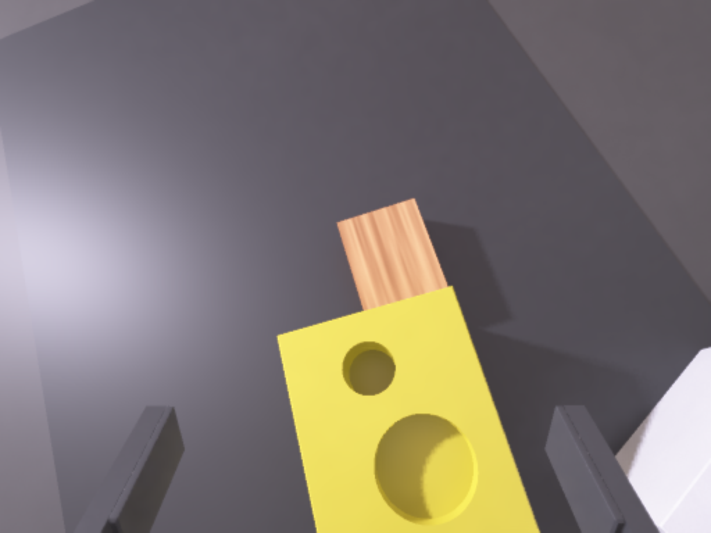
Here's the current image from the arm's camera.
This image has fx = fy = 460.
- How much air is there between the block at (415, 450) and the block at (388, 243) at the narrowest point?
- About 7 mm
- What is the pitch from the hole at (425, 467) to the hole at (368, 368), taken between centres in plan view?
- About 38 mm
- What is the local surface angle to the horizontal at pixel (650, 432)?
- About 90°
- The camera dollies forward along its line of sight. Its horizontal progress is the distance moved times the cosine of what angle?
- About 70°
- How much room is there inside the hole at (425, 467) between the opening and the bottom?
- About 11 mm
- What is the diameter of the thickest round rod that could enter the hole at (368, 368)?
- About 19 mm
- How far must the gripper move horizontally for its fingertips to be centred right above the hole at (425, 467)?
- About 20 mm
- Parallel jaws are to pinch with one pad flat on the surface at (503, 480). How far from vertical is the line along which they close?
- About 0°
